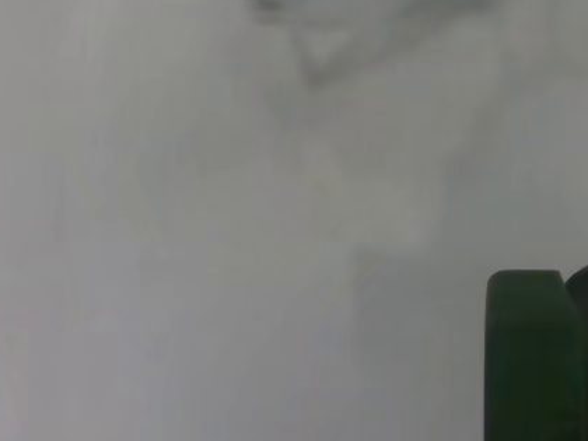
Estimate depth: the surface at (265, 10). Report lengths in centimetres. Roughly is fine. 33
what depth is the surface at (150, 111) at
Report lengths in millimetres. 361
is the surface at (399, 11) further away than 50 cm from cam No
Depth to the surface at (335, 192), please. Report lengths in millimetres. 311
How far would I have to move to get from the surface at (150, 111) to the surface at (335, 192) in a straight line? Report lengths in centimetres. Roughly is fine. 10
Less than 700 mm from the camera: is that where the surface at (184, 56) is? Yes
